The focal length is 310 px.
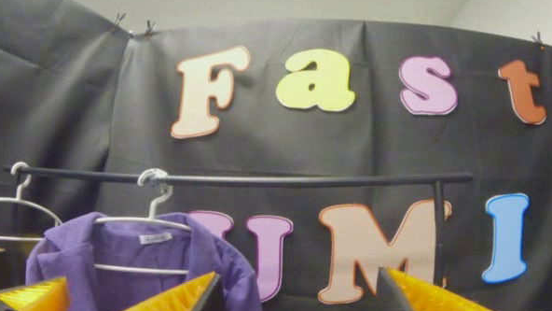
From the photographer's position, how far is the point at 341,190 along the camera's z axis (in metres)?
0.761

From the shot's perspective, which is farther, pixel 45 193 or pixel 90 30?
pixel 90 30

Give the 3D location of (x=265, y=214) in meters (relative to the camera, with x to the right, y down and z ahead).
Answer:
(-0.030, 0.179, 0.782)

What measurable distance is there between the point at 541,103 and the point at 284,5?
4.003ft

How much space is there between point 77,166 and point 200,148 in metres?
0.404

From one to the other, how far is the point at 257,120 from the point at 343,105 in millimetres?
257

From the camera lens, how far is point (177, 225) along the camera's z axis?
479 mm

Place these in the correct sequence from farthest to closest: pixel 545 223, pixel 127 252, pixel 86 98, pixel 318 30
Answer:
pixel 318 30 > pixel 86 98 > pixel 545 223 > pixel 127 252

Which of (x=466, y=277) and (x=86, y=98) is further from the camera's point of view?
(x=86, y=98)

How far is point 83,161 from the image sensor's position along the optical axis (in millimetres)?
791

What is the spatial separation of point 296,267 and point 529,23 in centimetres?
161.3

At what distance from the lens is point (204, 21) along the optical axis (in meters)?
1.160

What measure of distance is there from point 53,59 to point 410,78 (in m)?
1.158

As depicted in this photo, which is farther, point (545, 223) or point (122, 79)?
point (122, 79)

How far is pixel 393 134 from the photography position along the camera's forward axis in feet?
2.597

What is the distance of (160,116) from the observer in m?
0.940

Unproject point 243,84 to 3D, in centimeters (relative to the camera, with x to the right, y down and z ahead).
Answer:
(-10.4, -25.6, 92.1)

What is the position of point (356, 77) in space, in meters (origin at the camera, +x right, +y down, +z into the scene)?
(0.246, -0.271, 0.863)

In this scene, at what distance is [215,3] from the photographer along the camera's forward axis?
1207 millimetres

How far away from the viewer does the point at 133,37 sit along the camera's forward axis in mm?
1106

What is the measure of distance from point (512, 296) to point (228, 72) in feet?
3.985

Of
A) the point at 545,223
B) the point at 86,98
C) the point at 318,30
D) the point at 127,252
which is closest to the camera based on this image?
the point at 127,252

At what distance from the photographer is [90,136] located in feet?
2.741
